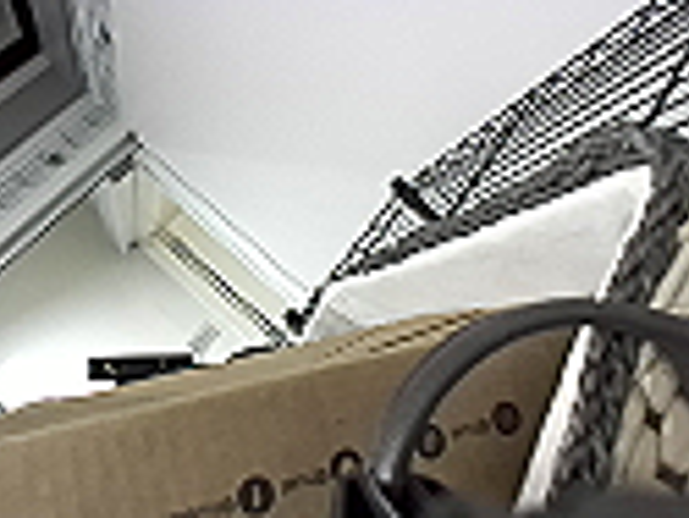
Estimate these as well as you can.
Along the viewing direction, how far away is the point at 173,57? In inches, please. Roughly 41.5 in from the viewpoint.
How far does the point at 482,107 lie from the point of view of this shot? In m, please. Somewhere near 0.693 m.
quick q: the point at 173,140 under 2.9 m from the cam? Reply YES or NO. YES
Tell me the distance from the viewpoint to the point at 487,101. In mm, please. Maybe 683 mm.
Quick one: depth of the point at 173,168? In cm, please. 151.0 cm or so.
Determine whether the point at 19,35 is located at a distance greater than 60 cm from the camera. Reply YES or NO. YES
